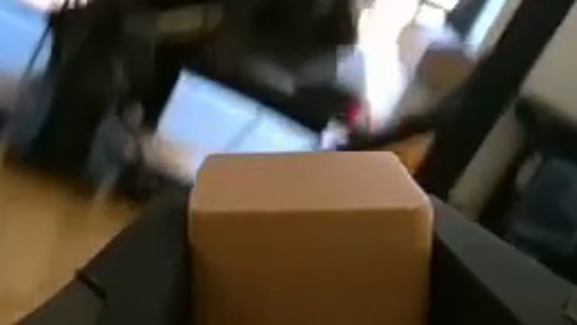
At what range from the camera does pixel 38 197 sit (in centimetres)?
69.9

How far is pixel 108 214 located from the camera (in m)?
0.74

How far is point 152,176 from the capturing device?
31.11 inches

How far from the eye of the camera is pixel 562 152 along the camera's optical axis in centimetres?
388.0

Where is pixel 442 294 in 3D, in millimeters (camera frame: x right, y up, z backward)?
(17, -15, -85)

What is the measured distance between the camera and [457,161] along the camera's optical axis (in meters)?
0.78

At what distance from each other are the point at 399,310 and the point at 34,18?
3.54m

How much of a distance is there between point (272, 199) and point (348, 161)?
18 millimetres

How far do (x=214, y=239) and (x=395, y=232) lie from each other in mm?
21

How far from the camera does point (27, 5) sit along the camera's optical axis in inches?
131.54

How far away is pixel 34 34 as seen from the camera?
125.80 inches

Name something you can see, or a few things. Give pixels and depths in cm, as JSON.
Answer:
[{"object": "pale tan wooden block", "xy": [308, 248], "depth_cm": 8.6}]

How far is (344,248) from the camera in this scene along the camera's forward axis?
0.283 feet

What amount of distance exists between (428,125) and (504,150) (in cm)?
336.3

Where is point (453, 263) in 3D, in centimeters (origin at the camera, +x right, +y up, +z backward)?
(1.8, -1.1, -8.3)
